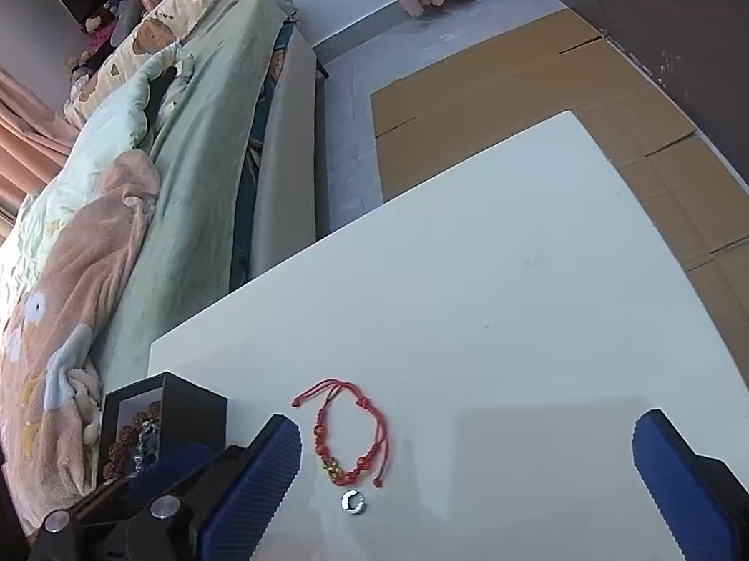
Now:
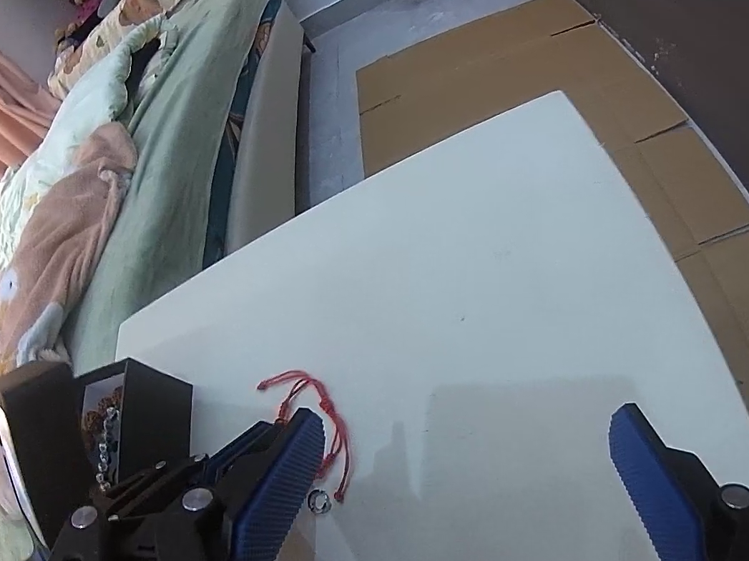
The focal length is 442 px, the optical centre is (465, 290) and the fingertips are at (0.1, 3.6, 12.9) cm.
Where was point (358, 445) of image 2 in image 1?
[390, 452]
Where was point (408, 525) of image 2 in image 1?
[436, 528]
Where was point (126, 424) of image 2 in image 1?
[165, 437]
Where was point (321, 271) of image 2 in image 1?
[349, 289]
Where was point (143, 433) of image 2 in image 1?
[181, 445]
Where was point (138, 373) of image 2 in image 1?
[176, 387]
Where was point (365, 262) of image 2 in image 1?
[391, 280]
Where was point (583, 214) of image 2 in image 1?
[594, 229]
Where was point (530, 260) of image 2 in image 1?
[547, 275]
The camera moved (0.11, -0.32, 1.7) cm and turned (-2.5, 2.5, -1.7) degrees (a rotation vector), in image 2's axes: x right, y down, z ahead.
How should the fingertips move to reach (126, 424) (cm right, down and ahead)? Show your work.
Match in image 1: (165, 437)
Lens distortion: too large to triangulate
Depth ≈ 20.0 cm
Right of the camera ≈ -20.7 cm
Down from the camera ≈ 8.2 cm
From the fingertips = (right, down, depth) − fingertips = (-20.7, 8.2, 20.0) − (0.1, 3.6, 12.9) = (-20.8, 4.6, 7.1) cm
Between the fingers? no
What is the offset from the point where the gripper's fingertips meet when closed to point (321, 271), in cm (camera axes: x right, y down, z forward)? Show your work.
Match in image 1: (349, 289)
Lens distortion: small
With the camera's turn undone = (349, 289) rotated by (2.5, -2.5, 1.7) degrees = (328, 266)
Parallax in x = 328 − 321 = 7 px, too small to triangulate
Depth ≈ 26.8 cm
Right of the camera ≈ -9.1 cm
Down from the camera ≈ -1.2 cm
From the fingertips = (right, down, depth) − fingertips = (-9.1, -1.2, 26.8) − (0.1, 3.6, 12.9) = (-9.2, -4.8, 13.9) cm
Between the fingers? no
